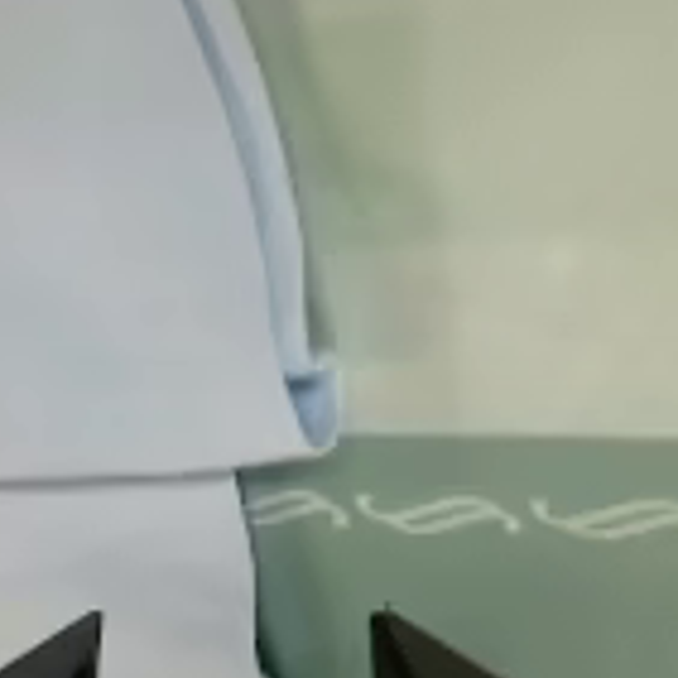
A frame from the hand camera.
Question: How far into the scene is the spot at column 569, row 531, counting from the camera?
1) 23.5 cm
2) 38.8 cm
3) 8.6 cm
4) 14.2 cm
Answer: 1

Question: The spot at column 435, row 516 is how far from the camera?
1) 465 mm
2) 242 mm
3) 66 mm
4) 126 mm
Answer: 2

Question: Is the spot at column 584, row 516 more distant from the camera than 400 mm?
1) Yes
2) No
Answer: 2

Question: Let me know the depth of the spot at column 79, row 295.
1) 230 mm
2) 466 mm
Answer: 1

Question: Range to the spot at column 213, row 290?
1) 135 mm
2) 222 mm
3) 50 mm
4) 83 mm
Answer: 2

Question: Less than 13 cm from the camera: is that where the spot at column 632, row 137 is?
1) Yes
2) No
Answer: 2

